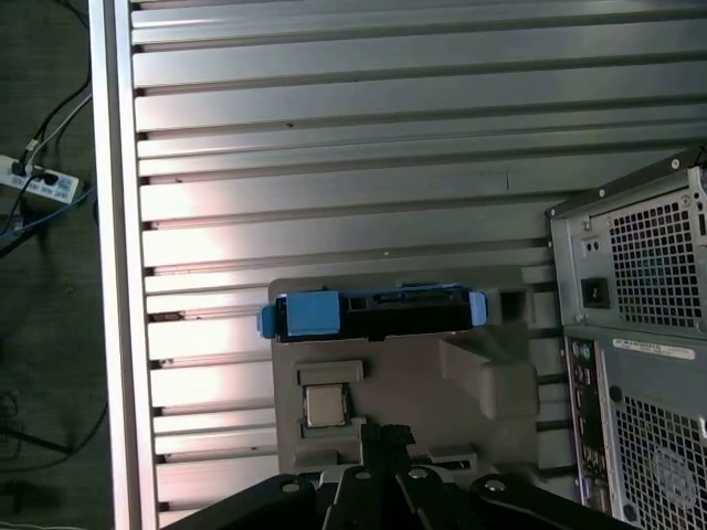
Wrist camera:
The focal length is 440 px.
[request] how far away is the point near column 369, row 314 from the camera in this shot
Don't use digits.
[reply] two hundred twenty-two millimetres
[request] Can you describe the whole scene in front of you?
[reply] I'm looking down at a ridged silvery metal surface with a grey tray on it, which holds a black part with blue ends and a small square chip. A metal computer case with mesh panels and ports stands on the right, and my dark gripper shows at the bottom. On the left, past the edge of the surface, a white power strip and cables lie on a dark floor.
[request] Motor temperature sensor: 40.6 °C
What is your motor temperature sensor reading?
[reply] 40.6 °C
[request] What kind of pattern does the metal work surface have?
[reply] Long parallel ridges and grooves
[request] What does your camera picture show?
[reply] It shows my gripper over a grey tray of computer parts on a ridged metal surface, with a computer case at the right.
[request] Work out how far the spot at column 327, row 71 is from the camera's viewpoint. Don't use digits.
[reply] three hundred eighty-seven millimetres
